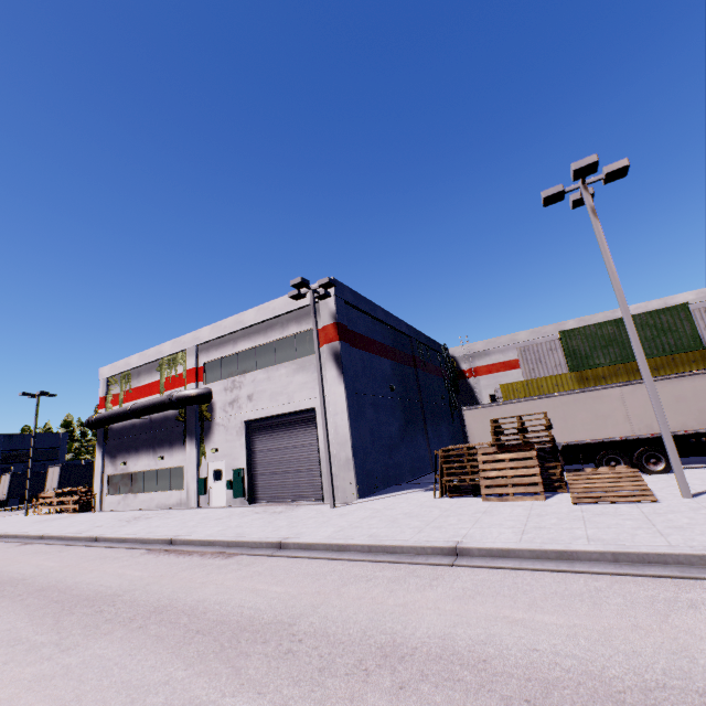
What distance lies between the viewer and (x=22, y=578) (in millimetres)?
10508

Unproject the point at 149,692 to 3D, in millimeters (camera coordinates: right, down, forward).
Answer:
(-2534, 4223, 4395)

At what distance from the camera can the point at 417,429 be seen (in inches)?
971

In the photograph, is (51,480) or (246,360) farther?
(51,480)

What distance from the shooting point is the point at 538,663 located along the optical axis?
13.3 ft

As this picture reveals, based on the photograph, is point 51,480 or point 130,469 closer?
point 130,469

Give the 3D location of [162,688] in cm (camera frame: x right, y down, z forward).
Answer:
(-239, 421, 443)

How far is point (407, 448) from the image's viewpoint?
22.4 meters

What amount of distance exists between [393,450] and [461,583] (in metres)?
14.2

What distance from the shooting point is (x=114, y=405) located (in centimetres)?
2756

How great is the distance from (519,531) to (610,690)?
493cm

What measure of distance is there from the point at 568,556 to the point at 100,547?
15878 mm

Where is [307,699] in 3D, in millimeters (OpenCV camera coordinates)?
(-508, 3847, 3914)

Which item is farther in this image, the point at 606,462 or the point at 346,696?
the point at 606,462

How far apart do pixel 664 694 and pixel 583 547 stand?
3508 mm

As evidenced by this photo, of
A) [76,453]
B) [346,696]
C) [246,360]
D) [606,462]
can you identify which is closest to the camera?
[346,696]

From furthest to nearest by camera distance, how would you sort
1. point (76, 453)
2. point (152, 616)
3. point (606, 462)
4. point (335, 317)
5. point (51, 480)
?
point (76, 453), point (51, 480), point (335, 317), point (606, 462), point (152, 616)

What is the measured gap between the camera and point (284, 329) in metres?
19.9

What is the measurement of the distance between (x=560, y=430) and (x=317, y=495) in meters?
12.8

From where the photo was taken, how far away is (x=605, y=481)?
10.6 metres

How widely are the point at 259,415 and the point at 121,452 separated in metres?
13.9

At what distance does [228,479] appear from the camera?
20.2 meters

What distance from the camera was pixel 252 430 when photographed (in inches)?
798
